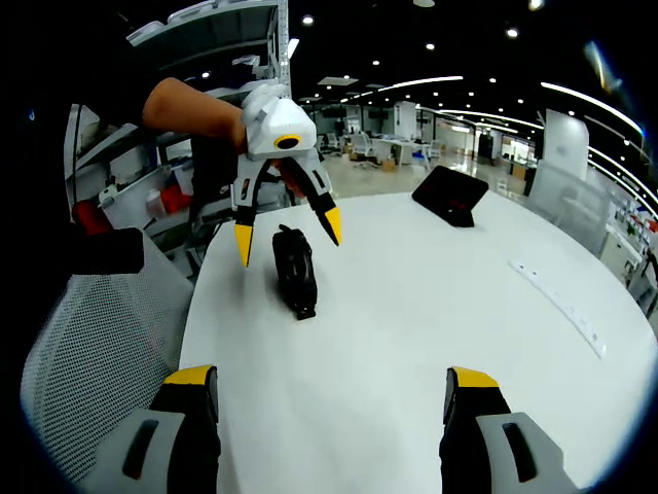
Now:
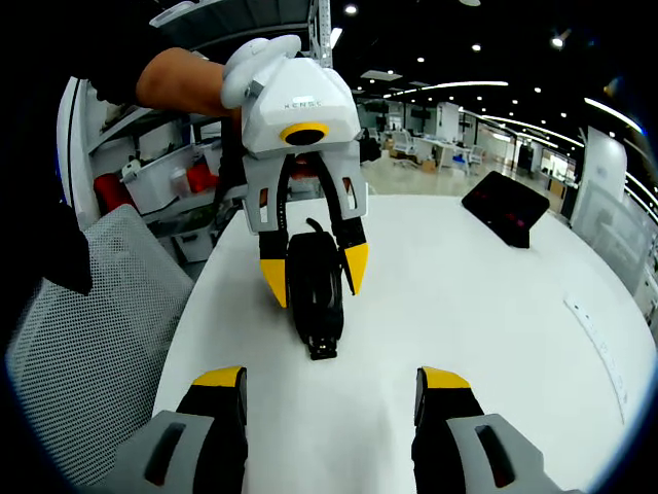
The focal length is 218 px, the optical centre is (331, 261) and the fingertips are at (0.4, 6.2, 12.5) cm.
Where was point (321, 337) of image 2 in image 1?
[302, 302]
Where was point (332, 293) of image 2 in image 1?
[306, 269]
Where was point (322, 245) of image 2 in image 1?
[299, 236]
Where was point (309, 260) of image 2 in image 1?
[288, 244]
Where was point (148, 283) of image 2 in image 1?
[155, 290]
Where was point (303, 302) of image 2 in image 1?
[287, 275]
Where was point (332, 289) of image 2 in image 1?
[306, 266]
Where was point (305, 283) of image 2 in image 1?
[288, 260]
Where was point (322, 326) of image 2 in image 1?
[302, 294]
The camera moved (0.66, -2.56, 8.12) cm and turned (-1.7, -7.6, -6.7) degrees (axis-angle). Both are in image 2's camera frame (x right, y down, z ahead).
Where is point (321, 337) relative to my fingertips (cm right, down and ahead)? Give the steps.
Match in image 1: (302, 302)
Lens distortion: small
Corrected for the turn = (302, 302) rotated by (1.7, 7.6, 6.7) degrees = (327, 293)
Parallax in y = 293 − 337 = -44 px
Pixels from centre = 293 − 261 = 32 px
Depth = (focal length × move down − pixels from centre × move ahead) ÷ parallax = (218 × (-2.56) − 32 × 8.12) ÷ (-44) = (-558.08 − 259.84) ÷ (-44) = -817.92 ÷ (-44) = 18.6 cm
Right of the camera ≈ -0.9 cm
Down from the camera ≈ 6.7 cm
From the fingertips = (right, down, depth) − fingertips = (-0.9, 6.7, 18.6) − (0.4, 6.2, 12.5) = (-1.3, 0.5, 6.1) cm
Is that point where the fingertips would close? no
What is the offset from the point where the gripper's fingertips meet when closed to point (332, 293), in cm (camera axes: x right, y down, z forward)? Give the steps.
Match in image 1: (306, 269)
Lens distortion: small
Corrected for the turn = (306, 269) rotated by (1.7, 7.6, 6.7) degrees = (335, 261)
Parallax in y = 261 − 293 = -32 px
Pixels from centre = 261 − 261 = 0 px
Depth = (focal length × move down − pixels from centre × move ahead) ÷ parallax = (218 × (-2.56) − 0 × 8.12) ÷ (-32) = (-558.08 − 0) ÷ (-32) = -558.08 ÷ (-32) = 17.4 cm
Right of the camera = (x − centre x) × depth ÷ focal length = (332 − 331) × 17.4 ÷ 218 = 0.1 cm
Down from the camera = (y − centre y) × depth ÷ focal length = (293 − 261) × 17.4 ÷ 218 = 2.6 cm
From the fingertips = (right, down, depth) − fingertips = (0.1, 2.6, 17.4) − (0.4, 6.2, 12.5) = (-0.3, -3.6, 4.9) cm
Is that point where the fingertips would close? no
